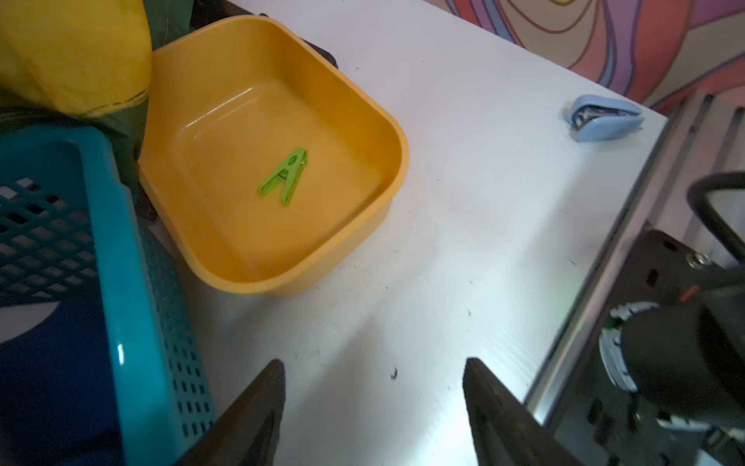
Q: Which horizontal direction does the yellow tub at (x=399, y=137) take toward the green clothespin in this image, right or left?
A: left
Q: Getting the yellow tub at (x=399, y=137) to the blue stapler means moving it which way on screen, right or left?
A: right
Q: Quick question: up or down in the image to get the gripper away from the blue stapler?
A: down
